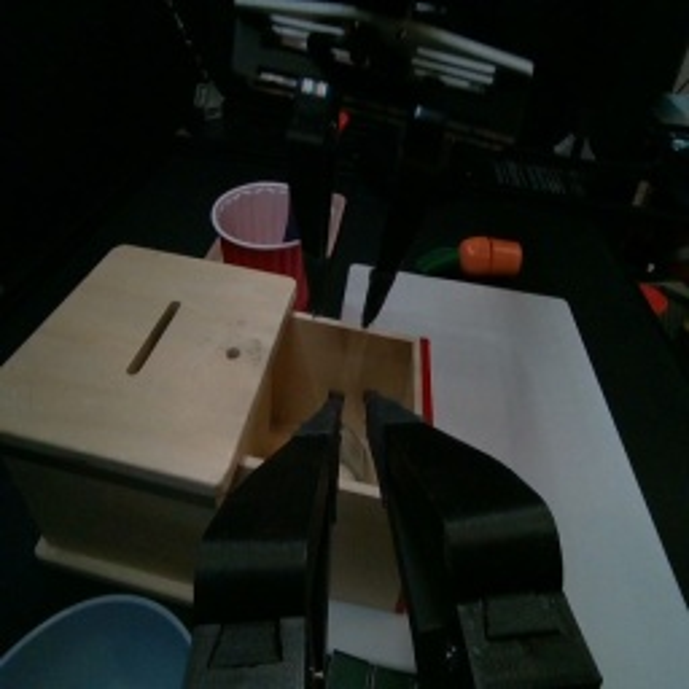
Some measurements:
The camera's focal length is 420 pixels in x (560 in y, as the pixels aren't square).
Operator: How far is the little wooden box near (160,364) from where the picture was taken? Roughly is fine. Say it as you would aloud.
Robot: Ten inches.
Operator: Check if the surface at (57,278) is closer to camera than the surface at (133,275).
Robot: No.
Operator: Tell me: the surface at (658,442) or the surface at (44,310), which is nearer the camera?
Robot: The surface at (658,442).
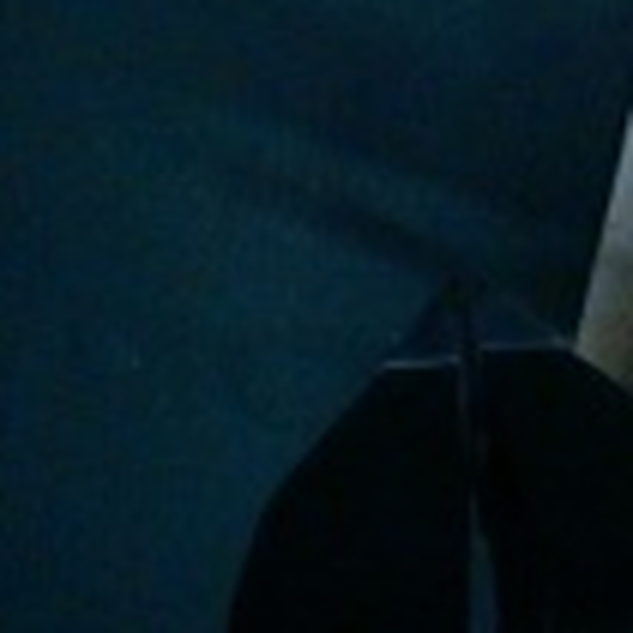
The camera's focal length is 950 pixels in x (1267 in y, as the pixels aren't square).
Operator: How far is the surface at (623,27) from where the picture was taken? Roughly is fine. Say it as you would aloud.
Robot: Eight inches.
